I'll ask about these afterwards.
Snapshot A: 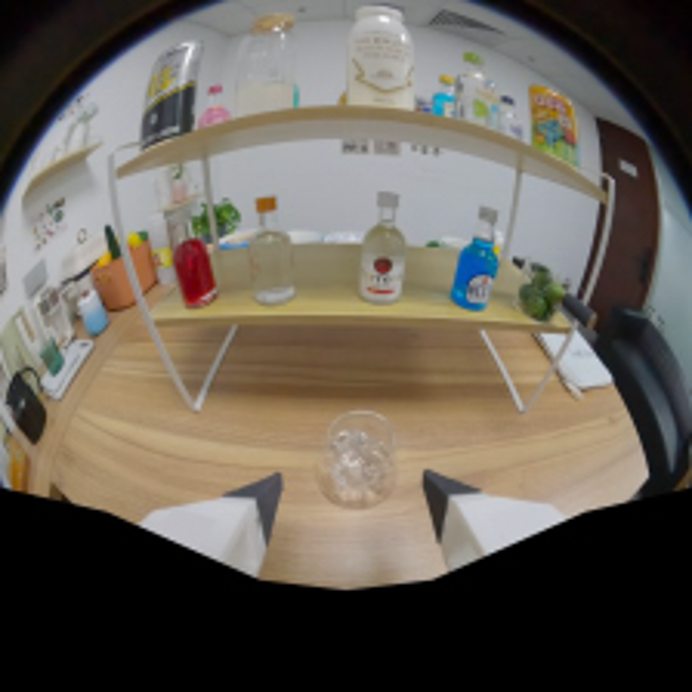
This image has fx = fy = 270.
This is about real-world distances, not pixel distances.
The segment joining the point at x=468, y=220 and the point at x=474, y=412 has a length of 2.02 meters.
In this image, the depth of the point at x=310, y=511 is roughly 0.24 meters.
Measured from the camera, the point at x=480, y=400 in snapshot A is 0.36 meters away.
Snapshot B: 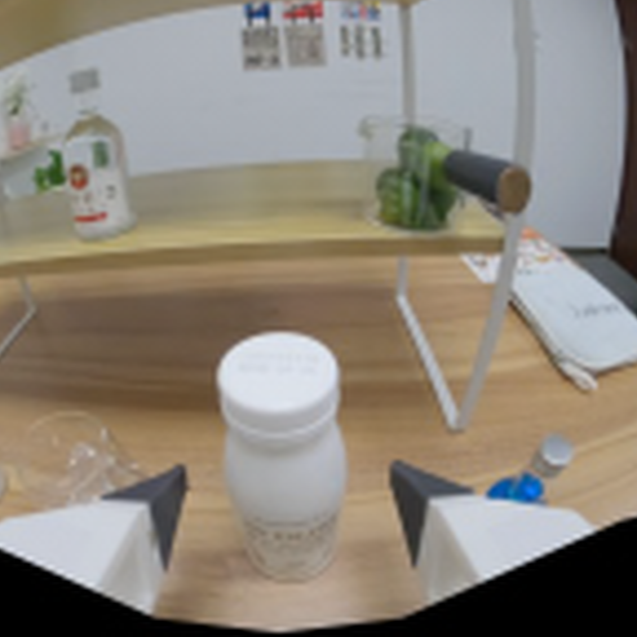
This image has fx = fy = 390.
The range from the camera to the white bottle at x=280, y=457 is 0.11 meters.
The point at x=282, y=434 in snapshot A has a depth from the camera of 0.32 meters.
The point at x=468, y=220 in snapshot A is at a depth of 1.83 meters.
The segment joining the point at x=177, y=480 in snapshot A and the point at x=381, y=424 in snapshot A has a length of 0.25 meters.
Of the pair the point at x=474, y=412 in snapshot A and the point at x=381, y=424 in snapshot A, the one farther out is the point at x=474, y=412 in snapshot A.
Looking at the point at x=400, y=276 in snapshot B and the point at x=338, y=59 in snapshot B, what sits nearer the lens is the point at x=400, y=276 in snapshot B.
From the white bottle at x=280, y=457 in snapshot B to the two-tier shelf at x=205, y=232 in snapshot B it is 0.13 meters.
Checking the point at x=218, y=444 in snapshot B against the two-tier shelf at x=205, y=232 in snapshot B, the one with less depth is the two-tier shelf at x=205, y=232 in snapshot B.
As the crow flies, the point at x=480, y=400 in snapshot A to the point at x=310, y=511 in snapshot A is 0.28 meters.
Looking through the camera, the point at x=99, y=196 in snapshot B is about 0.18 meters away.
